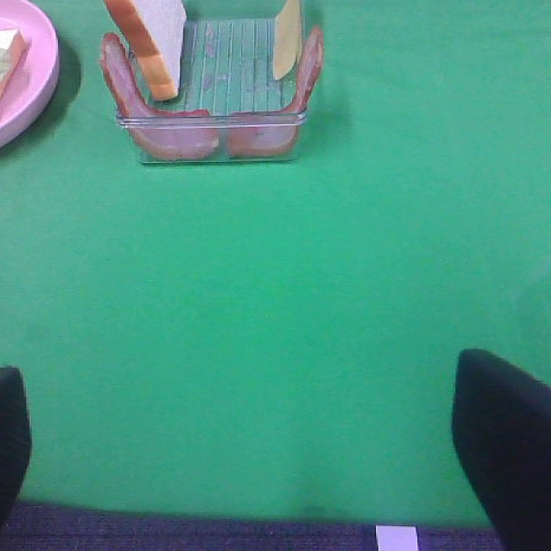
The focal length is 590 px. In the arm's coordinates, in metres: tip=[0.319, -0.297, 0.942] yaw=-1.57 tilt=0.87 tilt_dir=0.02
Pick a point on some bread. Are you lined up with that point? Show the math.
Bread: at (149, 13)
Where the gripper would land if lowered vertically: (229, 505)
Error right in the picture ≈ -0.056 m
Error up in the picture ≈ 0.326 m
Picture right, in the arm's axes = (cos(yaw), sin(yaw)) = (cos(-1.57), sin(-1.57)) = (0.001, -1.000)
Picture up, in the arm's axes = (-sin(yaw), cos(yaw)) = (1.000, 0.001)
Move = error right · picture right + error up · picture up = -0.056 · (0.001, -1.000) + 0.326 · (1.000, 0.001) = (0.326, 0.056) m
Goal = tip + move = (0.319, -0.297) + (0.326, 0.056) = (0.645, -0.241) m
Length of the move = √(0.326² + 0.056²) = 0.331 m
Lined up (within 0.02 m)? 0.331 ≥ 0.02, so no
